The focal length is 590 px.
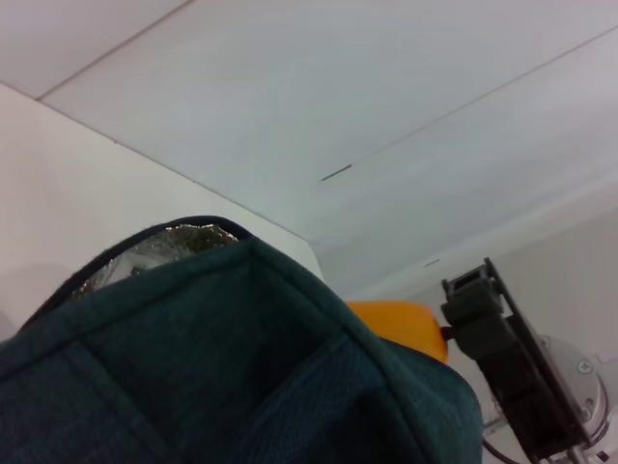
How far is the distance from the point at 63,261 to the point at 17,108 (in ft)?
0.397

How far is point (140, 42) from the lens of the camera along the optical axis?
43.5 cm

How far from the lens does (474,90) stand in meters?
0.666

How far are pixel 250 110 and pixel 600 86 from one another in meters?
0.485

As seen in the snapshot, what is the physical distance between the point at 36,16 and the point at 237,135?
24.1 cm

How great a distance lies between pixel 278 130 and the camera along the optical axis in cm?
61.0

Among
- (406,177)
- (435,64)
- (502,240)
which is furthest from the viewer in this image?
(502,240)

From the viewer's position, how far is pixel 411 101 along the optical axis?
2.107 ft

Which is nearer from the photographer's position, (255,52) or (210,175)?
(255,52)

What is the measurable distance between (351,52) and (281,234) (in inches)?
15.45

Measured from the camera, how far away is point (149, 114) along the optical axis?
51.8cm

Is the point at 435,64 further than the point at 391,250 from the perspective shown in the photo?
No

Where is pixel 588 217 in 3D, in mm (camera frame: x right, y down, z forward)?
(709, -44, 1475)

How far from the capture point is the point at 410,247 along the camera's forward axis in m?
1.208

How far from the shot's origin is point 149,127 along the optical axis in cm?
53.5

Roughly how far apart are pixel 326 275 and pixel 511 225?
1.431ft

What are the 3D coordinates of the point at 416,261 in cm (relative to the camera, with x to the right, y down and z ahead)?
(25.7, 6.1, 133.0)

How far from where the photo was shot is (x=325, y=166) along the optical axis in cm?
72.8

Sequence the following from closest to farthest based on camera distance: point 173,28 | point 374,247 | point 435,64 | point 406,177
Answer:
point 173,28 → point 435,64 → point 406,177 → point 374,247

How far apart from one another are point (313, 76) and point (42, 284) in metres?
0.298

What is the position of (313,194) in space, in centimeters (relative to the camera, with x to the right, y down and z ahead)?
(1.4, -5.4, 80.2)

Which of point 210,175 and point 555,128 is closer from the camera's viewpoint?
point 210,175

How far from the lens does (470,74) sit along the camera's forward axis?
0.630 metres
